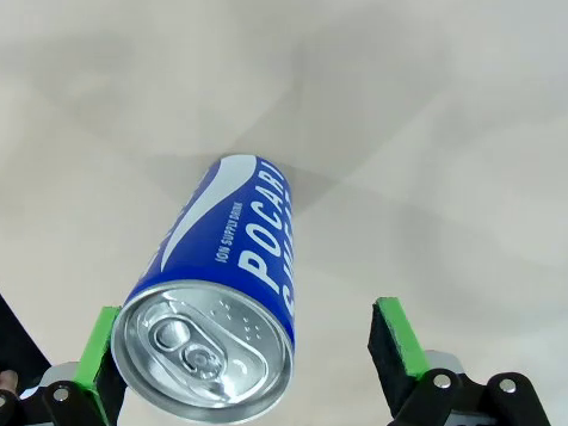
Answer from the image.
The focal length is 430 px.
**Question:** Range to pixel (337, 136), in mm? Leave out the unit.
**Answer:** 221

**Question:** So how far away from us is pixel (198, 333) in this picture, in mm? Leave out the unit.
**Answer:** 111

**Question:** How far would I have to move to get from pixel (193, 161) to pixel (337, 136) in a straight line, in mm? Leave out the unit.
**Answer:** 77

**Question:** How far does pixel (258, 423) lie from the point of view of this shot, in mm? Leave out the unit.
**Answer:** 300

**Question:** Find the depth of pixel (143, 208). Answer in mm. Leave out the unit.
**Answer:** 236

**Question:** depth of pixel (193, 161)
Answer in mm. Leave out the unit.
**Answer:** 226

